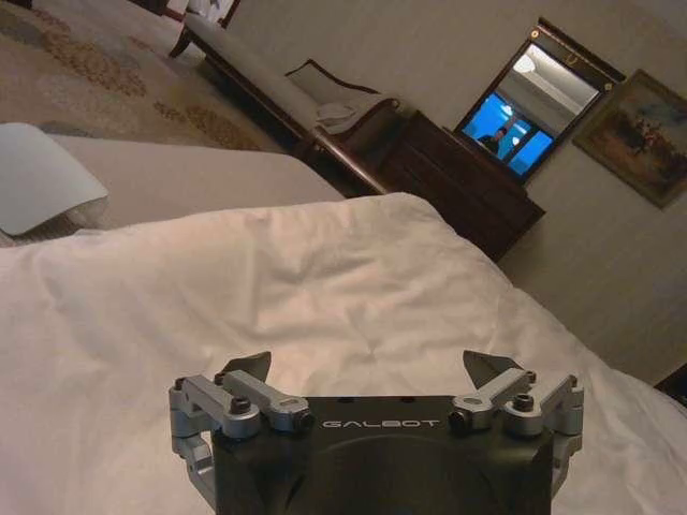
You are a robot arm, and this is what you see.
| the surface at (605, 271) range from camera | 3.23 metres |
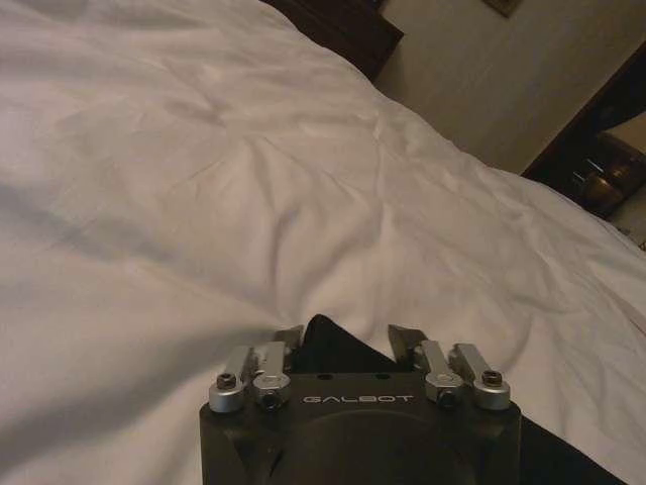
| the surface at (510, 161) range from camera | 3.42 metres |
